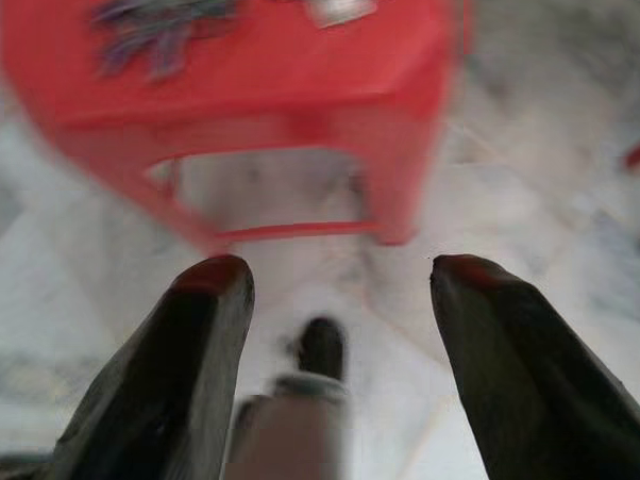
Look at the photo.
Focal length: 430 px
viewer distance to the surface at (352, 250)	65.3 centimeters
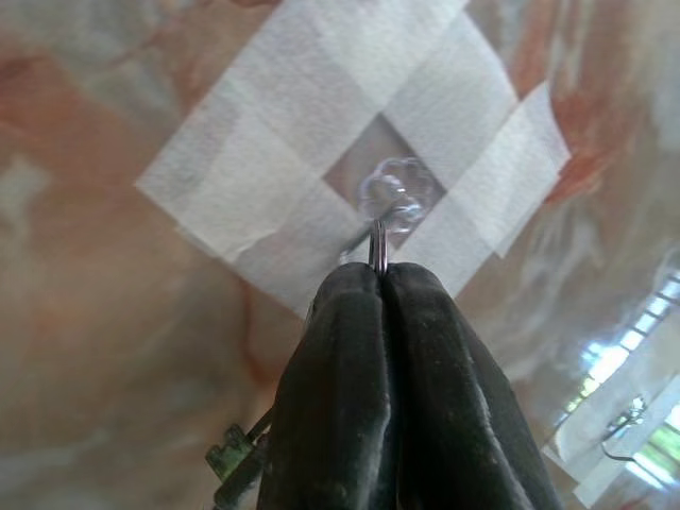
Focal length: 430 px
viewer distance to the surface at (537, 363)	20.5 centimeters
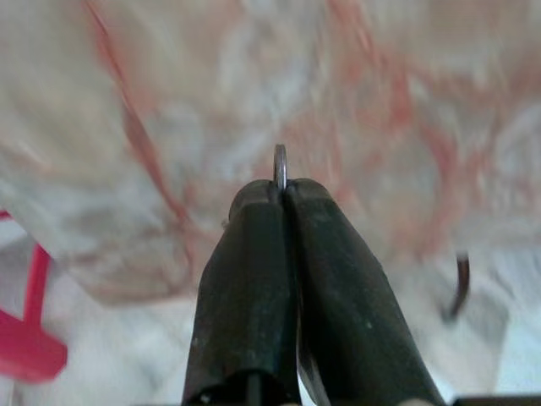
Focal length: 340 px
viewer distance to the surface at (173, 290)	49.1 centimeters
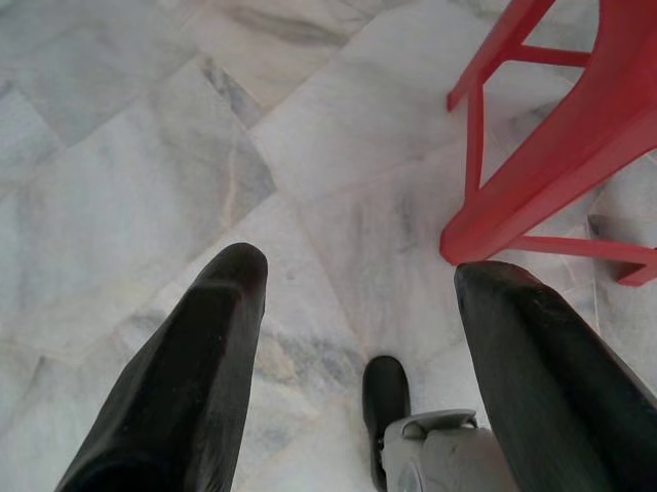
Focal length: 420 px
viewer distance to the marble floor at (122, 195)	74.0 centimeters
